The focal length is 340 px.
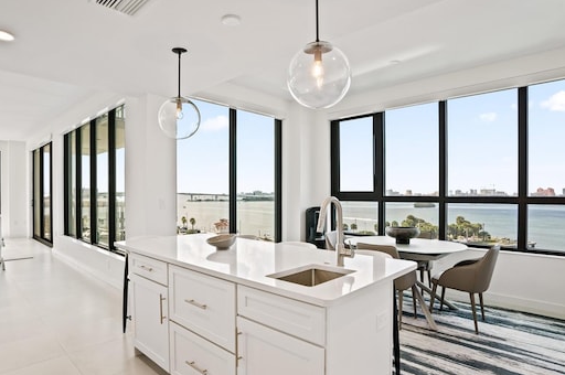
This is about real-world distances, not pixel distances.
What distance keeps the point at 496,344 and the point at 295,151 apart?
376 cm

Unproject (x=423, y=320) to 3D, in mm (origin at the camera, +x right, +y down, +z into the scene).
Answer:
(1437, 1369, 3590)

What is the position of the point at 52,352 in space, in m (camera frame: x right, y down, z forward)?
(-1.87, 1.34, 2.66)

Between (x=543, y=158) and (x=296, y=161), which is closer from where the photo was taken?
(x=543, y=158)

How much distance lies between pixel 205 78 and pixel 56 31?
1388 millimetres

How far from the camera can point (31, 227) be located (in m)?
9.44

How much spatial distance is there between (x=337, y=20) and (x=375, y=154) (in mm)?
3327

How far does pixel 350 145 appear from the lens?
579 cm

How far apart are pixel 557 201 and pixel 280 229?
3.63 m

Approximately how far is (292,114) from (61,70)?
3.50 meters

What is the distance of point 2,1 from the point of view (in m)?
2.02

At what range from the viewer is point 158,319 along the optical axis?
90.6 inches

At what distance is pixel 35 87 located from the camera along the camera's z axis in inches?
189

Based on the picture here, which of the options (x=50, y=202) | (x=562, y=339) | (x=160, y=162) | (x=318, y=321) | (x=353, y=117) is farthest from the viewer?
(x=50, y=202)

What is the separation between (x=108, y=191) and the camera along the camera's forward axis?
4969 millimetres

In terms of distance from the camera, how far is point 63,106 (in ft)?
19.2

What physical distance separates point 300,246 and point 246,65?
1709 mm

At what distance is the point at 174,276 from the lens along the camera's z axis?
2.13 m

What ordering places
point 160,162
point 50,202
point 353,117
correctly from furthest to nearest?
point 50,202
point 353,117
point 160,162

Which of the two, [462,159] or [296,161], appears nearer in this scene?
[462,159]

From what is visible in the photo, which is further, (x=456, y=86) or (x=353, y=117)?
(x=353, y=117)

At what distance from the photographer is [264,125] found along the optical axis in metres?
5.65

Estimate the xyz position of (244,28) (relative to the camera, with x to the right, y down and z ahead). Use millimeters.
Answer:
(-275, -1129, 2466)
